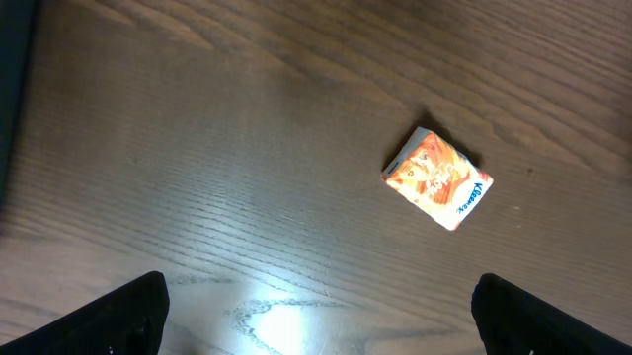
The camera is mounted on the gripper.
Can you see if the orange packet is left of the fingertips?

no

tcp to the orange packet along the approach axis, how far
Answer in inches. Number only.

6.0

